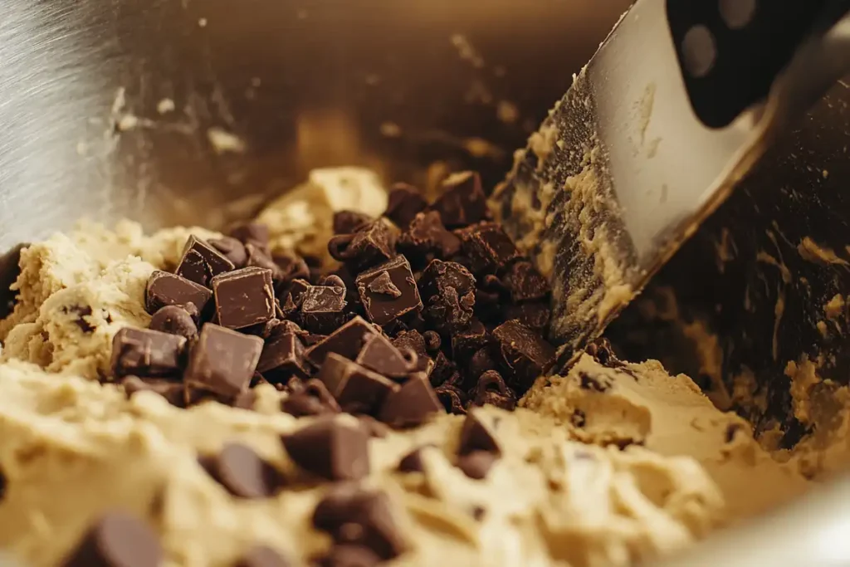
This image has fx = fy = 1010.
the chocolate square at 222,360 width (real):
1.3 centimeters
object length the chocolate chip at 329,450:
1.3 centimeters
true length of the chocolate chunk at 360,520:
1.3 centimeters
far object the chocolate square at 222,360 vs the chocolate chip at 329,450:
the chocolate square
